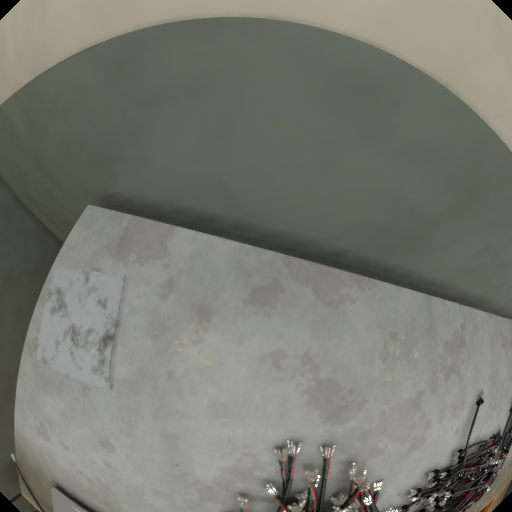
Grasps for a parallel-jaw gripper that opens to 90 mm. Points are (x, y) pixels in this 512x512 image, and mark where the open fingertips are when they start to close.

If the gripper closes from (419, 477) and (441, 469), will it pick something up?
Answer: Yes

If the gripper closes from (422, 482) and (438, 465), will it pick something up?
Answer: Yes

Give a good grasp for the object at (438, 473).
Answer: [[421, 483], [439, 466]]

